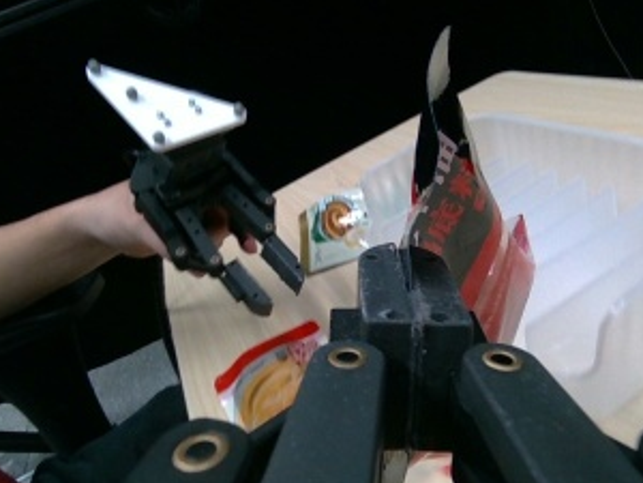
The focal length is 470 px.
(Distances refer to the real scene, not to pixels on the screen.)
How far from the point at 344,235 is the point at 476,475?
410mm

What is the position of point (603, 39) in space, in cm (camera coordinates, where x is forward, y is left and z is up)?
(129.3, -81.4, 58.2)

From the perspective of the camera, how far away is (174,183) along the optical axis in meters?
0.33

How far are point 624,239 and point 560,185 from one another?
0.210ft

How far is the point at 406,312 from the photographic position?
0.256 feet

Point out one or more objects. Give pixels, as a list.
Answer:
- red packet (455, 211)

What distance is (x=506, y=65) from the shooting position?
1285mm

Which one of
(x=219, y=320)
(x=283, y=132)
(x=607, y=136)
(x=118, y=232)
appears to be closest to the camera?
(x=607, y=136)

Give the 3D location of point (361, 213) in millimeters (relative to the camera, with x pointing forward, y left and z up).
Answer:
(488, -42, 29)

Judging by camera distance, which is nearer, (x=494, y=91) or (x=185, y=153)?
(x=185, y=153)

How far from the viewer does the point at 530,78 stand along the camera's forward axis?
2.150ft

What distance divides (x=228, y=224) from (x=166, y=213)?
48 mm

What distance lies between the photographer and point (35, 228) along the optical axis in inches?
17.25

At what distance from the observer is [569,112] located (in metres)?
0.53

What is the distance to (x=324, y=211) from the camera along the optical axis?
50.8 cm

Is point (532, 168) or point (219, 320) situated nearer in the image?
point (532, 168)

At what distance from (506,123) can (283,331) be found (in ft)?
0.82

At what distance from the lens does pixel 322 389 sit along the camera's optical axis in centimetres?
6.4
